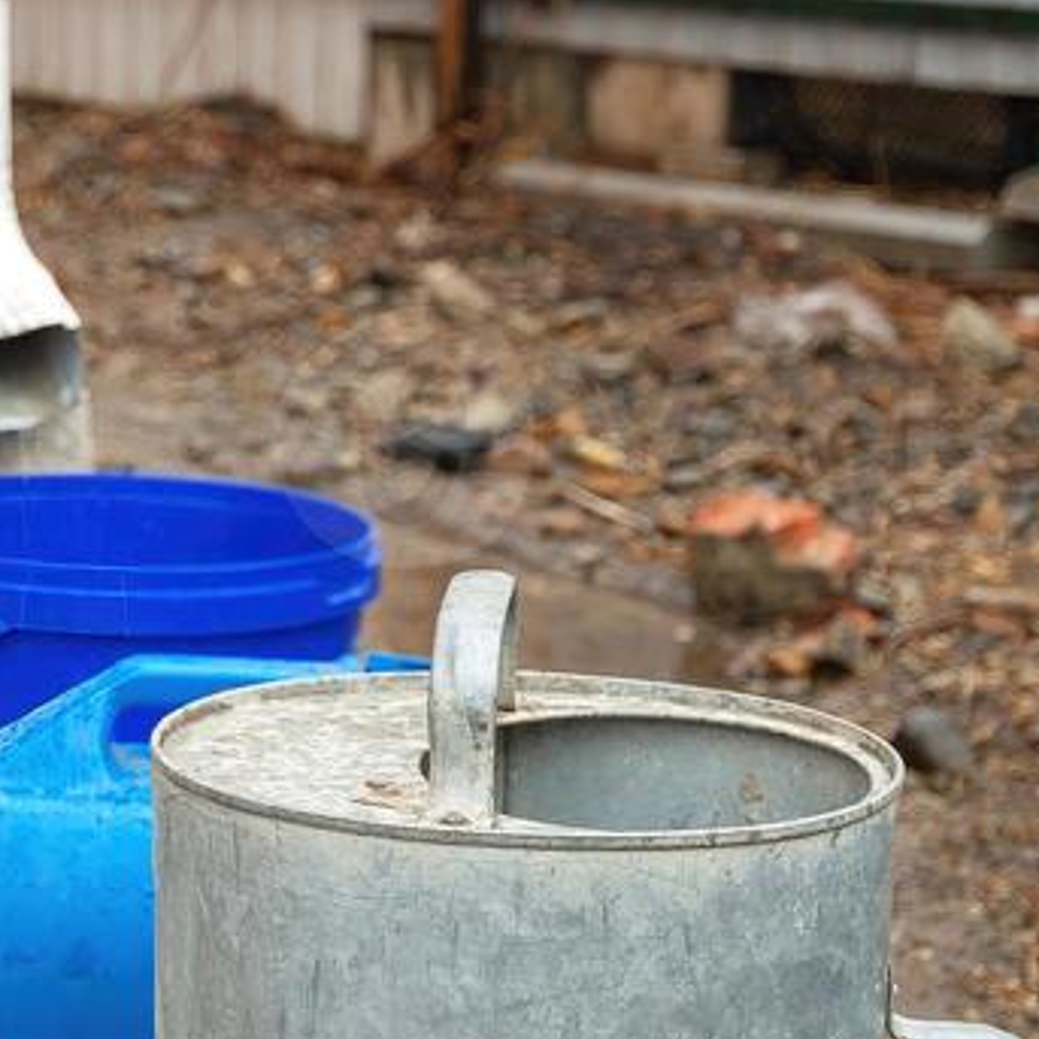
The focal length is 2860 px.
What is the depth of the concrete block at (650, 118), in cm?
675.0
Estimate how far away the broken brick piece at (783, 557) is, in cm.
423.0
